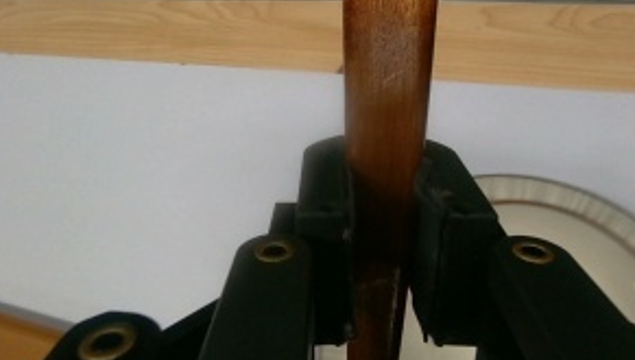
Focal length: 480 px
[request] Which one is more distant from the lens: the handle near (389, 114) or the spot at (46, 132)?
[reply] spot at (46, 132)
[request] distance camera the spot at (583, 193)
Answer in centimetres. Round it.
[reply] 22
[request] Depth of the spot at (92, 267) from the viewer in centimetres? Round it.
[reply] 33
[request] Along the viewing direction, how far away is the spot at (116, 164) in centimetres? Round it.
[reply] 36
[request] Compute the depth of the spot at (319, 77) in camera coordinates. Answer in centimetres. Round it.
[reply] 36
[request] How far into the scene is the spot at (511, 22), counting from the camera in centimetres? Round it.
[reply] 37
[request] Estimate the camera's range to the spot at (411, 169). Answer in centimetres. Round it.
[reply] 8
[request] Can you measure the spot at (46, 132) to the handle near (389, 114) in centimetres? Round it.
[reply] 40
